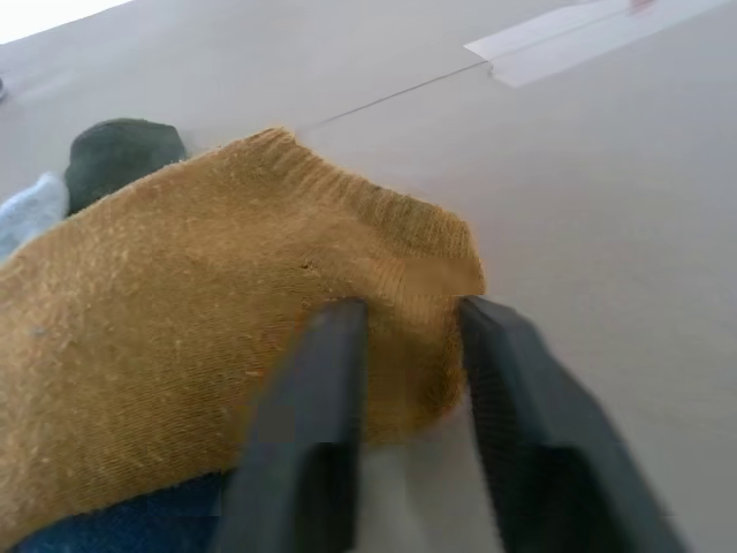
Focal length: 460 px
The estimated depth of the spot at (448,373) from the camera is ten centimetres.
The estimated depth of the spot at (386,107) from the camera is twenty-one centimetres.
The estimated depth of the spot at (122,334) from the camera is nine centimetres.
The estimated depth of the spot at (180,196) from the camera is eleven centimetres.
The estimated depth of the spot at (272,289) from the camera is ten centimetres.
The estimated depth of the spot at (2,527) from the camera is eight centimetres.
